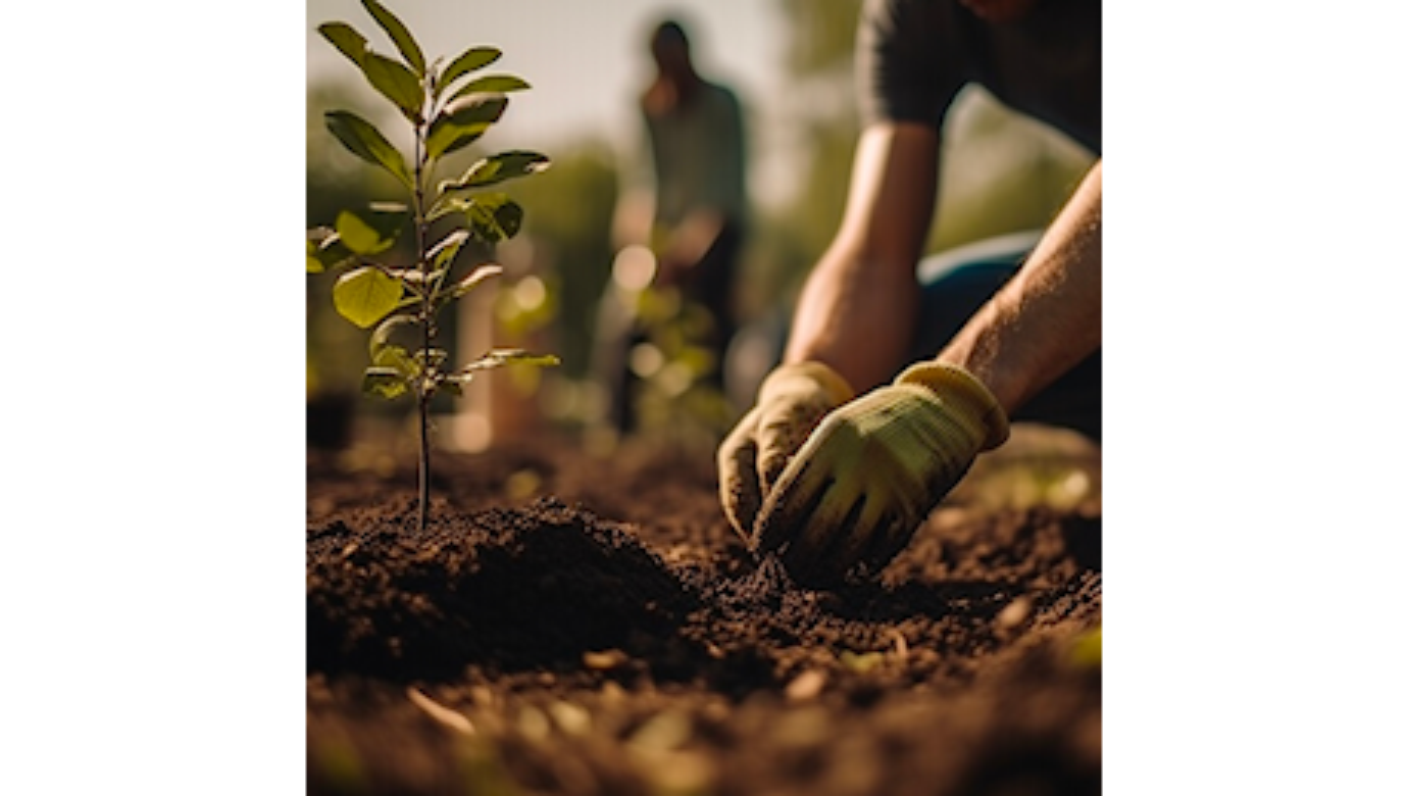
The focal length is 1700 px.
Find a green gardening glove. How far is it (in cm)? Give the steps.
Position in the image: (876, 473)
Edge pixels: (782, 558), (981, 384)
Size in the image = sqrt((981 - 782)^2 + (558 - 384)^2) = 264 px
Real size ≈ 18.0 cm
Distance from the camera = focal length * real size / size in the image = 1700 * 18.0 / 264 = 115.9 cm
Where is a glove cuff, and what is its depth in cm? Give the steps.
Position in the image: (962, 393)
Edge pixels: (910, 365), (1008, 430)
Size in the image = sqrt((1008 - 910)^2 + (430 - 365)^2) = 118 px
Real size ≈ 8.4 cm
Distance from the camera = focal length * real size / size in the image = 1700 * 8.4 / 118 = 121.0 cm
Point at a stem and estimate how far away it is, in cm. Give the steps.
Position in the image: (426, 335)
Edge pixels: (420, 123), (423, 528)
Size in the image = sqrt((423 - 420)^2 + (528 - 123)^2) = 405 px
Real size ≈ 26.7 cm
Distance from the camera = focal length * real size / size in the image = 1700 * 26.7 / 405 = 112.1 cm
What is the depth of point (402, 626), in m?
1.000
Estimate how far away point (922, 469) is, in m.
1.148
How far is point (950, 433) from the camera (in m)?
1.174
